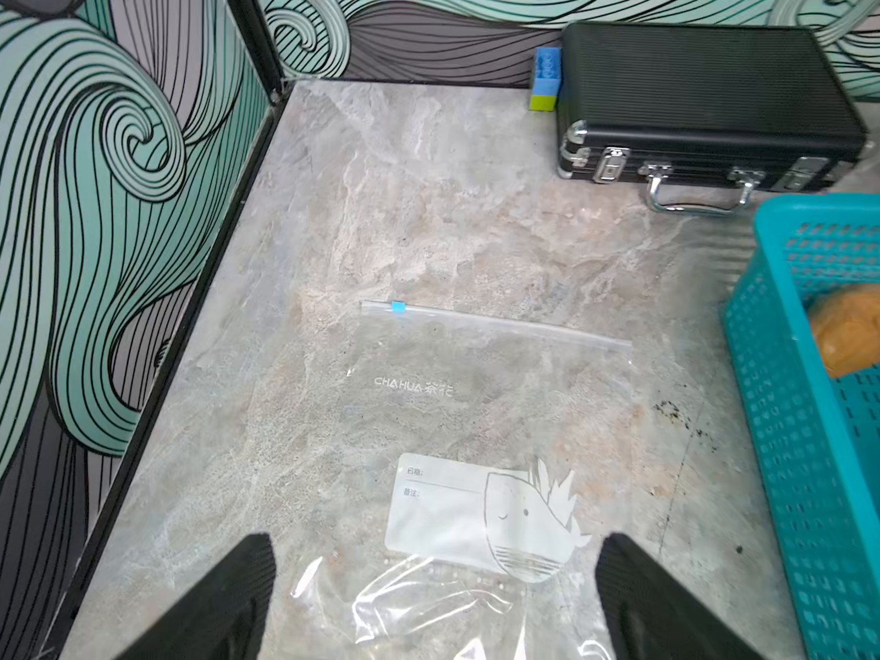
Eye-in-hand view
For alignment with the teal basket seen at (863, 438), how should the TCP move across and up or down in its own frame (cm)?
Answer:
It's 36.6cm to the right and 12.5cm down in the gripper's frame.
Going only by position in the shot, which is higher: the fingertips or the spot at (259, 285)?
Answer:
The spot at (259, 285) is higher in the shot.
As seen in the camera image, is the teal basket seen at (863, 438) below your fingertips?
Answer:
No.
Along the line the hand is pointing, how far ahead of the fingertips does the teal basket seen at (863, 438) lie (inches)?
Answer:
7.1in in the pointing direction.
